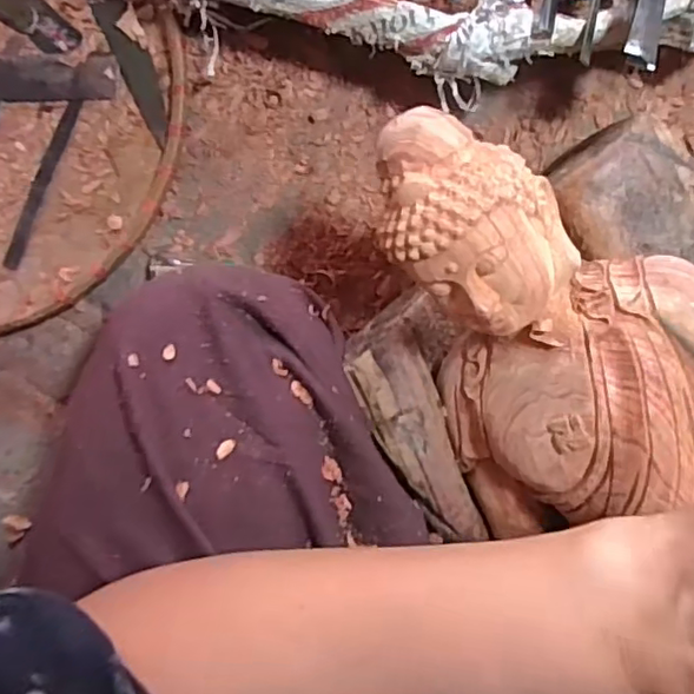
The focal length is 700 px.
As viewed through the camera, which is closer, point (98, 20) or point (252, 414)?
point (252, 414)

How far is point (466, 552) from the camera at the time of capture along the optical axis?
8.98 inches

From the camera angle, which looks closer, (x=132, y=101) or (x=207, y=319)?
(x=207, y=319)

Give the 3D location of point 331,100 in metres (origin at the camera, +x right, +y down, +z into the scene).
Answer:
(-0.007, -0.149, 0.402)

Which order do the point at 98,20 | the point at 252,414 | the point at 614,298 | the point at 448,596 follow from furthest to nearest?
the point at 98,20, the point at 252,414, the point at 614,298, the point at 448,596

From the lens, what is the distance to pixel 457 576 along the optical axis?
22.3 centimetres

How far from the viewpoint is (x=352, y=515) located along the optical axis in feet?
1.028

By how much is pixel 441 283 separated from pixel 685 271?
10.0 centimetres

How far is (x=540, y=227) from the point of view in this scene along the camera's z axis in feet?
0.875

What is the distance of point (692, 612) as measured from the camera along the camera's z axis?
0.184 m

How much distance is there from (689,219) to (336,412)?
0.619 feet

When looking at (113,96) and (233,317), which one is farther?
(113,96)

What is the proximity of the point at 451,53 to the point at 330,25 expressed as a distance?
64mm

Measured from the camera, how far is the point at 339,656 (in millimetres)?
235

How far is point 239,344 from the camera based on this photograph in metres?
0.315

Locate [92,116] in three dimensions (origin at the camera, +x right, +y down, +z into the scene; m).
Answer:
(-0.147, -0.139, 0.409)

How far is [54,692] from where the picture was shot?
0.715 feet

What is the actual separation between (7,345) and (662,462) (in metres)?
0.369

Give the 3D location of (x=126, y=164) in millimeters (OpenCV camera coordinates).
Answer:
(-128, -111, 414)

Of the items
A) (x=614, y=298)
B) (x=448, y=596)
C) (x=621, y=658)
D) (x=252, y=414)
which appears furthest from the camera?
(x=252, y=414)

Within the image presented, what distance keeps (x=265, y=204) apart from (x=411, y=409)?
16.6 centimetres

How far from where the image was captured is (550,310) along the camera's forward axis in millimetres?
278

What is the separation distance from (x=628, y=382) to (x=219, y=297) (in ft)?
0.583
